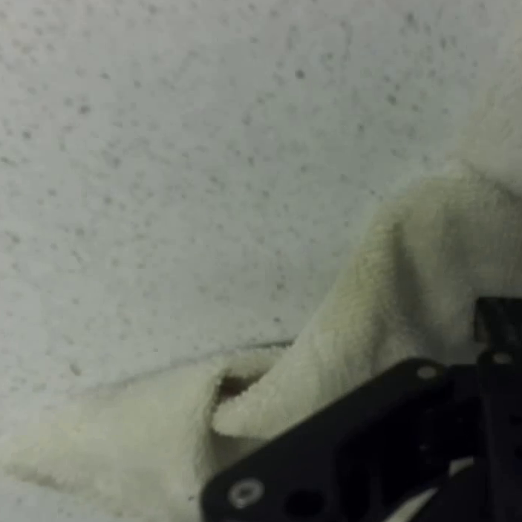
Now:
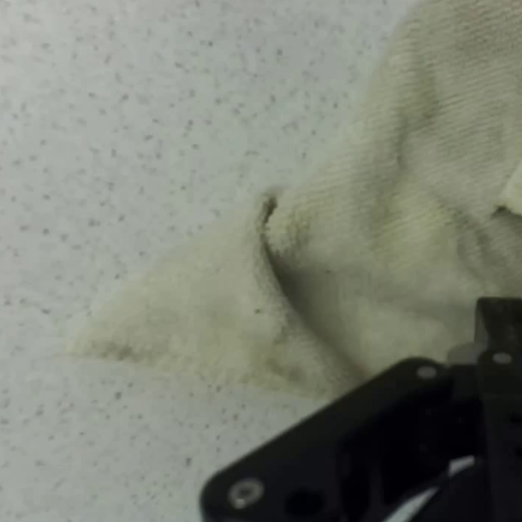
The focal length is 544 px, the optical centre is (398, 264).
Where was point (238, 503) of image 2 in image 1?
on the gripper
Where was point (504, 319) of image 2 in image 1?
on the gripper
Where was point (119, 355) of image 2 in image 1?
moved
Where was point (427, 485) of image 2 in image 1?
on the gripper
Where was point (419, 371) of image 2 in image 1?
on the gripper
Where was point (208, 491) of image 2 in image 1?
on the gripper
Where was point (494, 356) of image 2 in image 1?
on the gripper
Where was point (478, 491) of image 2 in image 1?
on the gripper
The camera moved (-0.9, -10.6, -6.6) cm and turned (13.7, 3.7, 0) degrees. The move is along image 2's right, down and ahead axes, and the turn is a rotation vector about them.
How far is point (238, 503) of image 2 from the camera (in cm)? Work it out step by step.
In image 1: it moves with the camera, so can't triangulate
Estimated depth ~ 8.4 cm
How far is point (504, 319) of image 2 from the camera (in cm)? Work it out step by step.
In image 1: it moves with the camera, so can't triangulate
Estimated depth ~ 15.1 cm
